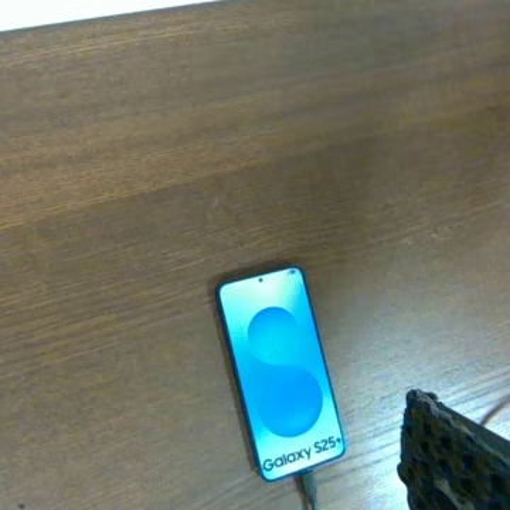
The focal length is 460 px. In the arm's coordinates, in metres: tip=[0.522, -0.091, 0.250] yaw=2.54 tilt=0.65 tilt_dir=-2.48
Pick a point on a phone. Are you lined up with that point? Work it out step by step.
Phone: at (298, 439)
Going straight down, the gripper lands at: (112, 353)
Gap right in the image ≈ 0.146 m
Gap up in the image ≈ -0.066 m
Image right, in the arm's axes = (cos(yaw), sin(yaw)) = (cos(2.54), sin(2.54)) = (-0.824, 0.566)
Image up, in the arm's axes = (-sin(yaw), cos(yaw)) = (-0.566, -0.824)
Move = gap right * image right + gap up * image up = 0.146 * (-0.824, 0.566) + (-0.066) * (-0.566, -0.824) = (-0.083, 0.137) m
New position = tip + move = (0.522, -0.091) + (-0.083, 0.137) = (0.439, 0.046) m
Distance to move = sqrt((-0.083)^2 + 0.137^2) = 0.160 m
Lined up (within 0.02 m)? 0.160 >= 0.02, so no
